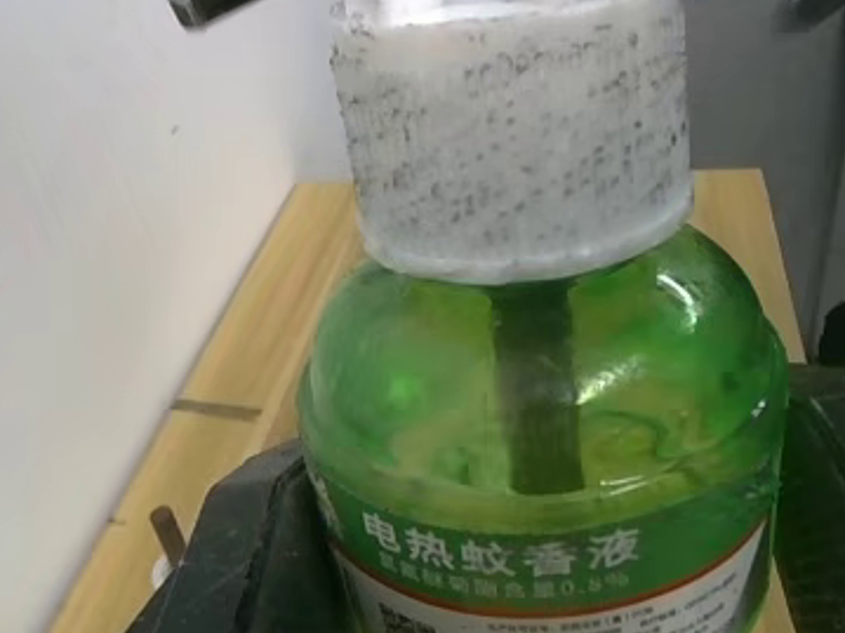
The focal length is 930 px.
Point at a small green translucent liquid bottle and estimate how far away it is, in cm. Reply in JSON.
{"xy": [570, 547], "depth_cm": 6.8}
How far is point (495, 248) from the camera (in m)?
0.066
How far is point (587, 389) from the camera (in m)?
0.069
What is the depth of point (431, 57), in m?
0.060
